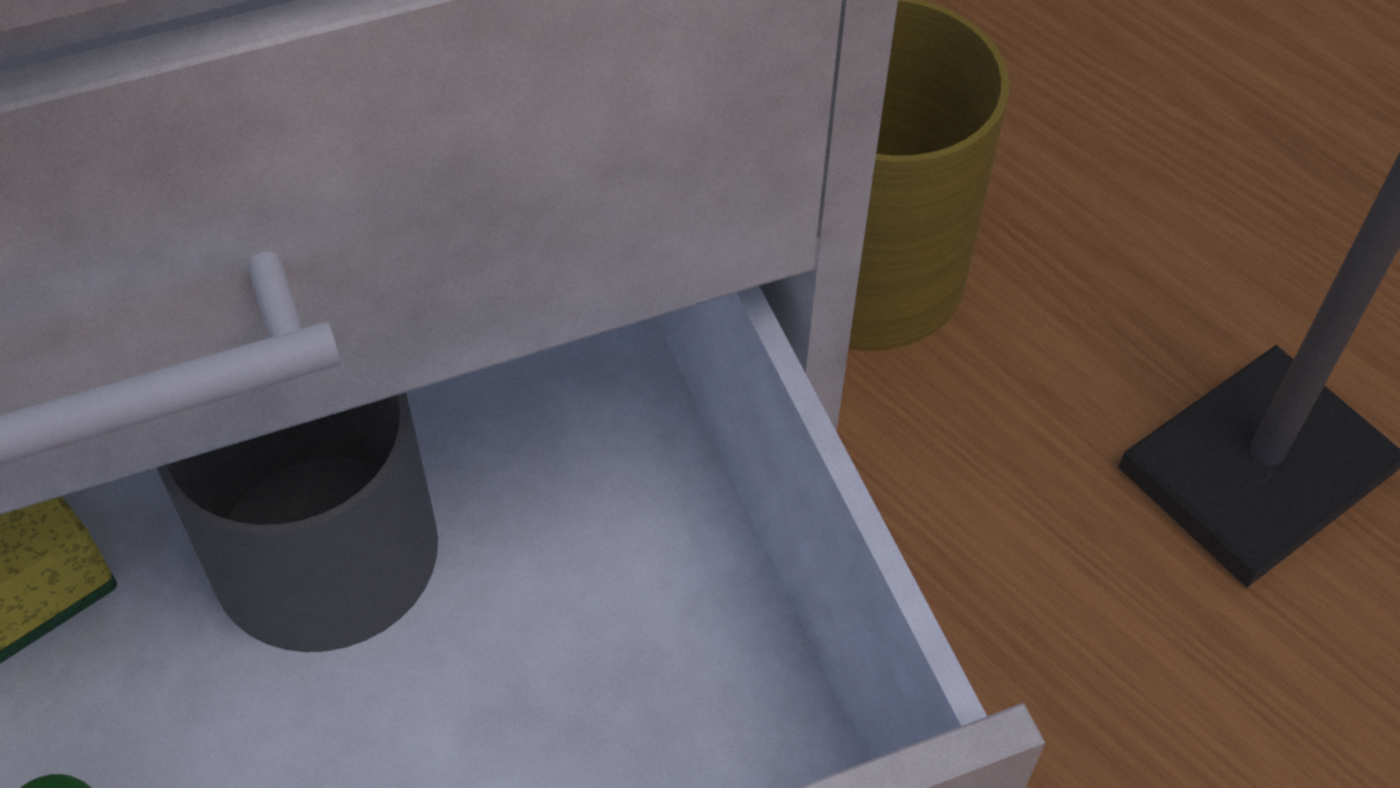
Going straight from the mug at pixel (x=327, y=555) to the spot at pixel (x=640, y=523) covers 12.7 cm.
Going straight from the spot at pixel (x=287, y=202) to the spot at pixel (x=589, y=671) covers 24.5 cm.
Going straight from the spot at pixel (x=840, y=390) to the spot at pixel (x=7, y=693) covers 30.7 cm.
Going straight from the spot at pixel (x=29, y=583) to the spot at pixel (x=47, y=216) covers 23.6 cm.
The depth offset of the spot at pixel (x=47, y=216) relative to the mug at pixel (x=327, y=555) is -16.9 cm.
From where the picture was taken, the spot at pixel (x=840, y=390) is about 57.7 cm away.
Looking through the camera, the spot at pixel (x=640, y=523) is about 61.9 cm away.
